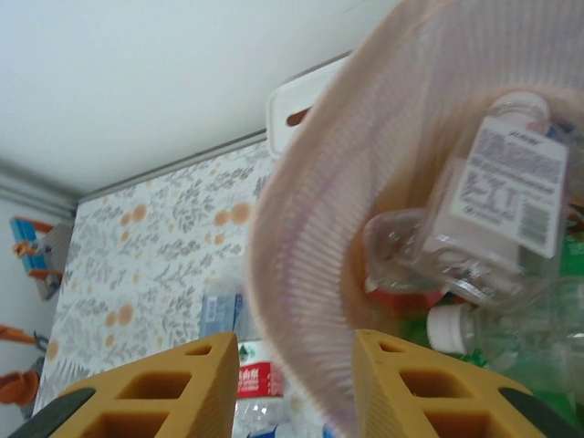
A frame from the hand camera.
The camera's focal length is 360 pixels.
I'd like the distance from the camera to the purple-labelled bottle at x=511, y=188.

approx. 19.3cm

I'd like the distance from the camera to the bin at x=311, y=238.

approx. 20.9cm

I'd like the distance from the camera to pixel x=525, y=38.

approx. 20.2cm

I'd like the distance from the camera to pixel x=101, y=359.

approx. 65.0cm

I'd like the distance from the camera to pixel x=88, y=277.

approx. 74.9cm

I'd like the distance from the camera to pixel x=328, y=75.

approx. 48.7cm

